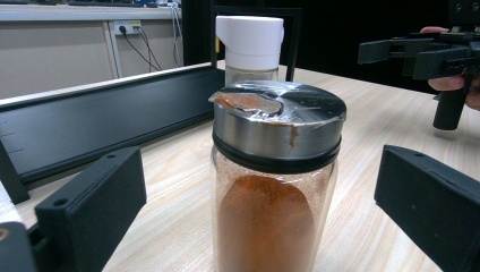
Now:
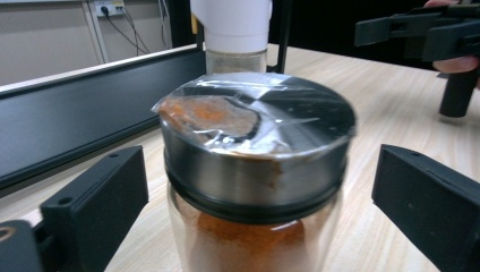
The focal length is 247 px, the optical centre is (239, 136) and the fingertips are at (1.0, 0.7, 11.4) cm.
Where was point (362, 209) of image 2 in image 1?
[359, 204]
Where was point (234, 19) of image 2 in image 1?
[251, 39]
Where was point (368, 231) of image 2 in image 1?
[363, 222]
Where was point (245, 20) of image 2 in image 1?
[260, 41]
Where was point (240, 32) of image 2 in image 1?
[256, 52]
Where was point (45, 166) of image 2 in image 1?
[69, 164]
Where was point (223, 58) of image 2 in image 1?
[240, 74]
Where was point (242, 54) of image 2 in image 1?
[257, 71]
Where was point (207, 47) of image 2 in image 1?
[227, 64]
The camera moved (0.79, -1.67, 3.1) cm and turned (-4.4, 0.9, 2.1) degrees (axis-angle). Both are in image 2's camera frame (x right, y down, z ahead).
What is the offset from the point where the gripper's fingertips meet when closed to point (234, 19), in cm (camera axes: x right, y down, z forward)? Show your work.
Match in image 1: (251, 39)
Lens distortion: small
Without the rotation = (251, 39) rotated by (4.4, -0.9, -2.1) degrees = (243, 16)
Shift in x = 243 - 234 = 9 px, too small to triangulate
Depth ≈ 19.3 cm
Right of the camera = (x - centre x) · depth / focal length = (234 - 239) · 19.3 / 247 = -0.4 cm
Down from the camera = (y - centre y) · depth / focal length = (19 - 136) · 19.3 / 247 = -9.1 cm
From the fingertips = (right, down, depth) - fingertips = (-0.4, -9.1, 19.3) - (1.0, 0.7, 11.4) = (-1.4, -9.8, 7.9) cm
Between the fingers? no
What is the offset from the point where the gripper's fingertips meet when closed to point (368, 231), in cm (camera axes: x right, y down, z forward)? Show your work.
Match in image 1: (363, 222)
Lens distortion: small
Without the rotation = (363, 222) rotated by (4.4, -0.9, -2.1) degrees = (358, 196)
Shift in y = 196 - 231 = -35 px
Pixels from centre = 196 - 136 = 60 px
Depth = (focal length · move down - pixels from centre · move ahead) / shift = (247 · (-1.67) - 60 · 3.1) / (-35) = (-412.49 - 186) / (-35) = -598.49 / (-35) = 17.1 cm
Right of the camera = (x - centre x) · depth / focal length = (368 - 239) · 17.1 / 247 = 8.9 cm
Down from the camera = (y - centre y) · depth / focal length = (231 - 136) · 17.1 / 247 = 6.6 cm
From the fingertips = (right, down, depth) - fingertips = (8.9, 6.6, 17.1) - (1.0, 0.7, 11.4) = (7.9, 5.9, 5.7) cm
Between the fingers? no
